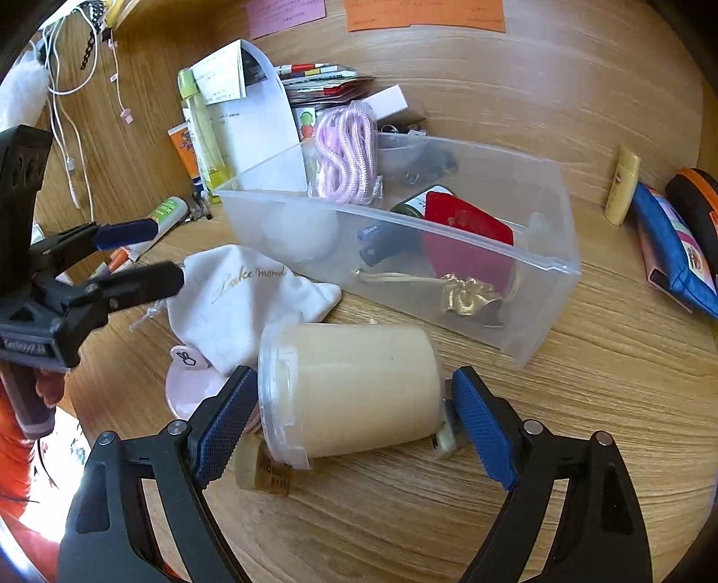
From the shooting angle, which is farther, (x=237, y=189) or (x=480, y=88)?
(x=480, y=88)

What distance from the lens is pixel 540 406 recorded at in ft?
0.400

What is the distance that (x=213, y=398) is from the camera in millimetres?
84

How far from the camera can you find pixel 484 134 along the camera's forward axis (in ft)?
0.942

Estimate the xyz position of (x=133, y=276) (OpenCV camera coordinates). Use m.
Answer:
(-0.099, -0.010, 0.095)

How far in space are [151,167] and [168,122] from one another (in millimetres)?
81

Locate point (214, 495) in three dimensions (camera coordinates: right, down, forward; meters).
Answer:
(-0.076, 0.107, 0.108)

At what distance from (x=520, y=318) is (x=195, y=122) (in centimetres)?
41.2

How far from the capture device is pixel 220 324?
0.419ft

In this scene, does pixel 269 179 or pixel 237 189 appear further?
pixel 269 179

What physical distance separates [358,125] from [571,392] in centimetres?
28.3

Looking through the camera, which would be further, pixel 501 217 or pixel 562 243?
pixel 501 217

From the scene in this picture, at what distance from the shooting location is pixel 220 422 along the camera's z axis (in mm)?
74

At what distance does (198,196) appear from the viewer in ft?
1.264

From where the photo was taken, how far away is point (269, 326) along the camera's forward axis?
107 millimetres

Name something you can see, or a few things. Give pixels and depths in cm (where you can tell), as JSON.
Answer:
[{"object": "jar", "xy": [353, 390], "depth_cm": 9.2}, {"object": "clear bin", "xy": [557, 264]}, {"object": "bench", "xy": [584, 403]}]

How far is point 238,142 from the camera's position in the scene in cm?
32.1
